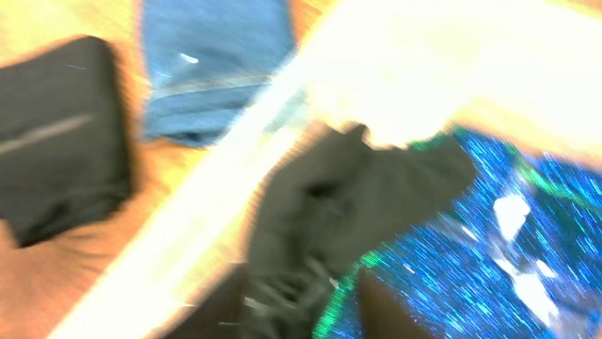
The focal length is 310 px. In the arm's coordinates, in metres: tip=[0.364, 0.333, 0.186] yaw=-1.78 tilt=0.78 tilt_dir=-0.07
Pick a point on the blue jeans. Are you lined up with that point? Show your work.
Blue jeans: pixel (218, 42)
Spot straight below the gripper: (323, 278)
Error right in the picture ~ -0.110 m
Error up in the picture ~ 0.238 m
Picture right, in the arm's axes = (cos(yaw), sin(yaw)) = (cos(-1.78), sin(-1.78)) = (-0.208, -0.978)
Picture up, in the arm's axes = (-sin(yaw), cos(yaw)) = (0.978, -0.208)
Move = error right * picture right + error up * picture up = -0.110 * (-0.208, -0.978) + 0.238 * (0.978, -0.208) = (0.256, 0.058) m
New position = tip + move = (0.364, 0.333) + (0.256, 0.058) = (0.620, 0.391) m
Distance to move = sqrt(0.256**2 + 0.058**2) = 0.262 m
Lined up (within 0.02 m)? 0.262 >= 0.02, so no
